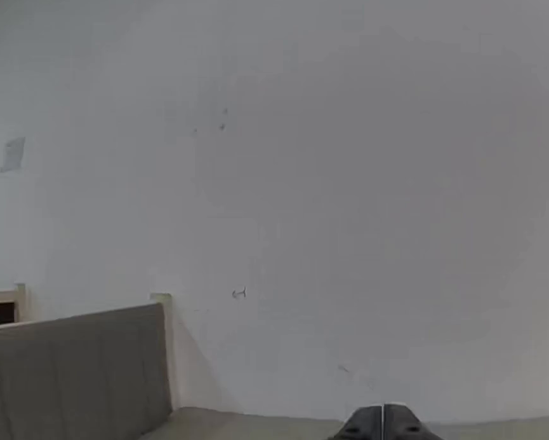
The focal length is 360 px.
- Please compare pixel (x=324, y=159) and pixel (x=127, y=266) and say which is nearer to the camera.
= pixel (x=324, y=159)
- Is pixel (x=202, y=99) at a shallower depth than pixel (x=452, y=213)? (yes/no)
= No.
- I want to know how far pixel (x=127, y=266) is from pixel (x=202, y=99). Answer in centimetres. Number only.
= 63.5
- What is the distance between the camera and pixel (x=160, y=309) in centimetres? Number only.
= 113.4
- Going by depth from the camera, is pixel (x=137, y=140) the nearer one relative to pixel (x=431, y=88)? (yes/no)
= No.
- Roughly how far is pixel (x=324, y=159) from pixel (x=160, y=309) in the actual scene in centimetres? Number only.
= 69.7
- Compute the norm of the vector from pixel (x=431, y=88) to pixel (x=137, y=140). Answer in centimetres. Number only.
= 104.4
